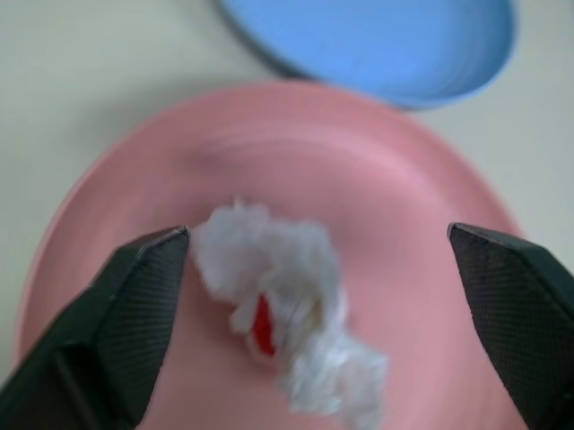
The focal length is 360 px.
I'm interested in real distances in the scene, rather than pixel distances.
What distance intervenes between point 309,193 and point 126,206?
0.081 meters

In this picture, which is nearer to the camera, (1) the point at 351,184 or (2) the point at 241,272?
(2) the point at 241,272

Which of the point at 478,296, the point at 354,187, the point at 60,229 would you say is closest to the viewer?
the point at 478,296

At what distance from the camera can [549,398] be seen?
0.205ft

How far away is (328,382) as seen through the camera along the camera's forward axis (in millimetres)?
117

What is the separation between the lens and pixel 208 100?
0.152m

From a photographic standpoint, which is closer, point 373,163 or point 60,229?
point 60,229

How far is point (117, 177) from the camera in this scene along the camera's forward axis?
0.135 m

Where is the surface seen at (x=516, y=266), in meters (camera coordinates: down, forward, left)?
(0.011, 0.071, -0.048)

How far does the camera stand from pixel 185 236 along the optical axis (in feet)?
0.321

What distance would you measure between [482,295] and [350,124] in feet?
0.378

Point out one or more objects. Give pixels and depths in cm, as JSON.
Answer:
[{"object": "crumpled white wad", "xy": [287, 328], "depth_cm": 11.7}]

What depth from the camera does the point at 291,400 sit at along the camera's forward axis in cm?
11.0

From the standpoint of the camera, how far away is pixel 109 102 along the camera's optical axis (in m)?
0.169

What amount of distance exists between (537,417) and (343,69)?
0.186 meters

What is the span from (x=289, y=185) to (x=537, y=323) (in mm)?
118

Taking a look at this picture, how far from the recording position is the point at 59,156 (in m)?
0.151

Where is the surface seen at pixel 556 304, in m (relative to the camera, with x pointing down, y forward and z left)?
(0.016, 0.061, -0.047)
